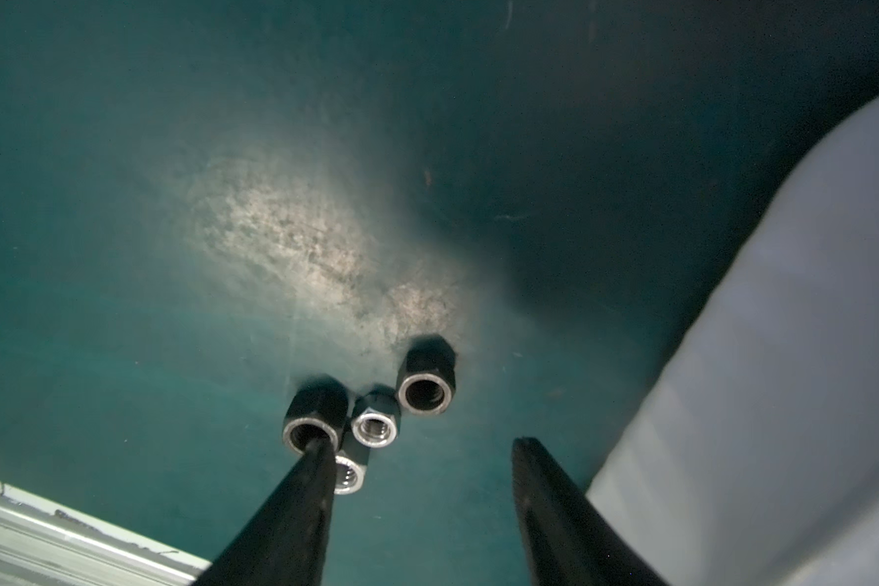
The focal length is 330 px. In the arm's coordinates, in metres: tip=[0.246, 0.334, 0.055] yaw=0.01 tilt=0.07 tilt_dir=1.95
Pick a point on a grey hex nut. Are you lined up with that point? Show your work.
Grey hex nut: pixel (427, 370)
Where the gripper would land: (418, 390)
Offset right in the image ≈ 0.003 m
Offset up in the image ≈ 0.009 m
Image right, in the arm's axes = (cos(yaw), sin(yaw)) = (cos(0.01), sin(0.01)) = (1.000, 0.010)
Image up, in the arm's axes = (-sin(yaw), cos(yaw)) = (-0.010, 1.000)
Move = offset right × image right + offset up × image up = 0.003 × (1.000, 0.010) + 0.009 × (-0.010, 1.000) = (0.003, 0.009) m
Target = tip + move = (0.246, 0.334) + (0.003, 0.009) = (0.249, 0.343) m
Distance to move = √(0.003² + 0.009²) = 0.009 m
Lined up (within 0.02 m)? 0.009 < 0.02, so yes
